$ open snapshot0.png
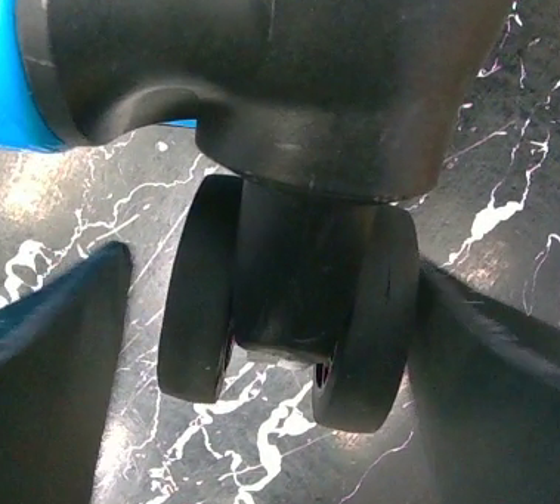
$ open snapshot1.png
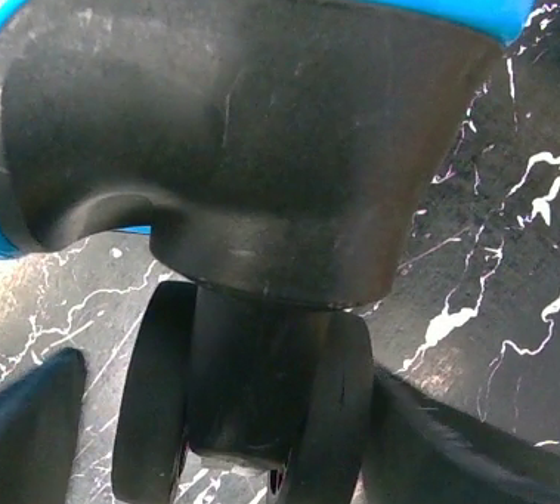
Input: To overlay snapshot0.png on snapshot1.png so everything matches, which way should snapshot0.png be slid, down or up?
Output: Down
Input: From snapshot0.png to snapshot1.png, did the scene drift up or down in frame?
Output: Down
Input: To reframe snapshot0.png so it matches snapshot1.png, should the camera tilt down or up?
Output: Up
